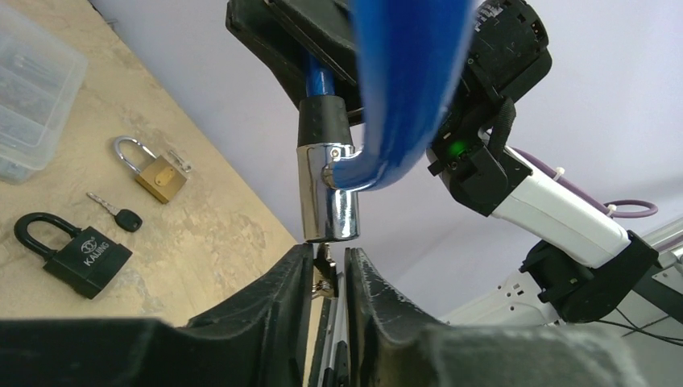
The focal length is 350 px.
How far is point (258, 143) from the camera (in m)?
0.71
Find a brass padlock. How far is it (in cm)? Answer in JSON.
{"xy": [159, 177], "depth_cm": 46.5}
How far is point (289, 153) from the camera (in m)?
0.71
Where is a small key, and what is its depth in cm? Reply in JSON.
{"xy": [126, 218], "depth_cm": 39.6}
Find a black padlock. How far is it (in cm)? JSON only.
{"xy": [86, 264], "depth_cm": 30.7}
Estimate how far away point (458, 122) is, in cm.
27.9
